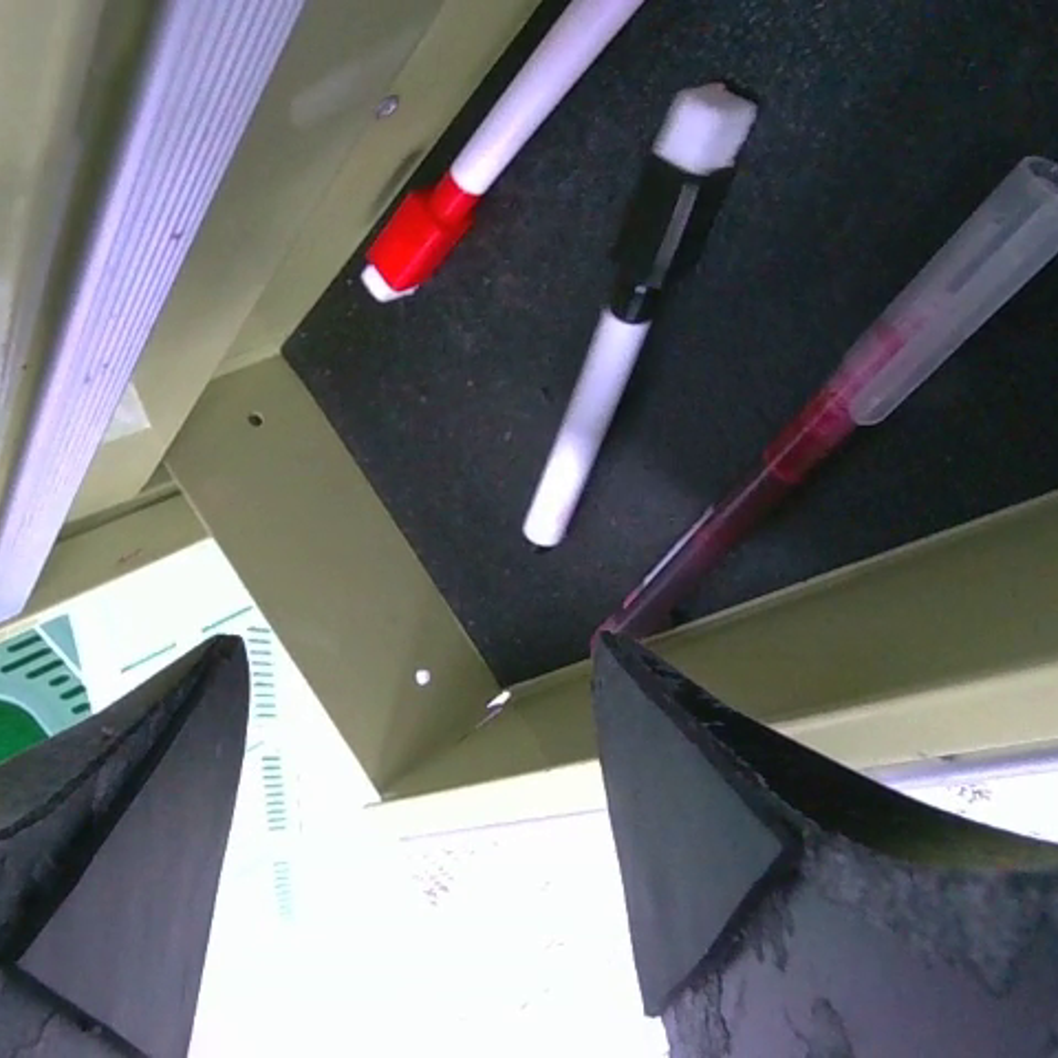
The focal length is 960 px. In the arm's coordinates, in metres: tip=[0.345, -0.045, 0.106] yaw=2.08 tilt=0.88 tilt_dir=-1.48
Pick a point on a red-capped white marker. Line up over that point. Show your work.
Red-capped white marker: pixel (430, 221)
Going straight down, the gripper lands at: (730, 477)
Offset right in the image ≈ -0.069 m
Offset up in the image ≈ 0.043 m
Image right, in the arm's axes = (cos(yaw), sin(yaw)) = (cos(2.08), sin(2.08)) = (-0.487, 0.873)
Image up, in the arm's axes = (-sin(yaw), cos(yaw)) = (-0.873, -0.487)
Move = offset right × image right + offset up × image up = -0.069 × (-0.487, 0.873) + 0.043 × (-0.873, -0.487) = (-0.004, -0.081) m
New position = tip + move = (0.345, -0.045) + (-0.004, -0.081) = (0.341, -0.126) m
Distance to move = √((-0.004)² + (-0.081)²) = 0.081 m
Lined up before moving (within 0.02 m)? 0.081 ≥ 0.02, so no
